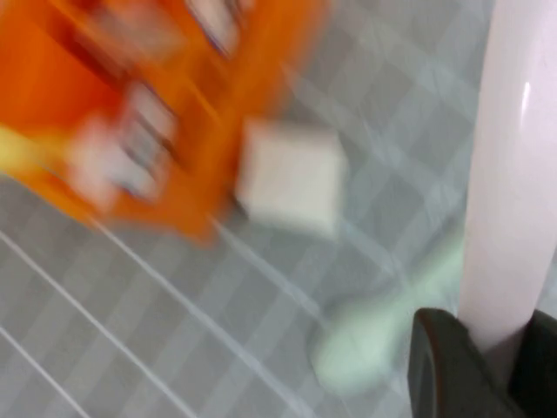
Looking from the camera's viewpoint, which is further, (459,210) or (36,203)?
(36,203)

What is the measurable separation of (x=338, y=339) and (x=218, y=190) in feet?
0.420

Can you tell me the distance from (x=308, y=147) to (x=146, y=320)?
16.8 centimetres

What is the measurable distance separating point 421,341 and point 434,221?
0.840 ft

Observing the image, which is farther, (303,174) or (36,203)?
(36,203)

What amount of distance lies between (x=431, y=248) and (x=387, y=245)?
2.8cm

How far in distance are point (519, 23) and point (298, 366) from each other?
1.003ft

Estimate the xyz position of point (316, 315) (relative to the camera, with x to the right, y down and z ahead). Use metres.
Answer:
(0.028, 0.067, 0.358)

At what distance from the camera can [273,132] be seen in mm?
352

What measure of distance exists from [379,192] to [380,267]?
0.051 m

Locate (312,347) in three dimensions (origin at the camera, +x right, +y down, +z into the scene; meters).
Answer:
(0.025, 0.087, 0.355)

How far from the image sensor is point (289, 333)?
36.0 cm

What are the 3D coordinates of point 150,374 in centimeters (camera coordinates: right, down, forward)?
(-8.8, 11.0, 37.1)

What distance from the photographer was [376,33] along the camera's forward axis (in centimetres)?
36.9

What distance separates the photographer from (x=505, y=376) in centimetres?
10.9

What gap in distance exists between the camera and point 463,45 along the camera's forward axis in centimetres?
35.4

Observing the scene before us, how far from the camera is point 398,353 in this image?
34.2 centimetres

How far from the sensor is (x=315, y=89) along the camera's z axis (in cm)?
37.6

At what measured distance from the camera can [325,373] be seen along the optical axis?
1.151ft

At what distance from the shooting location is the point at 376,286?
1.153ft
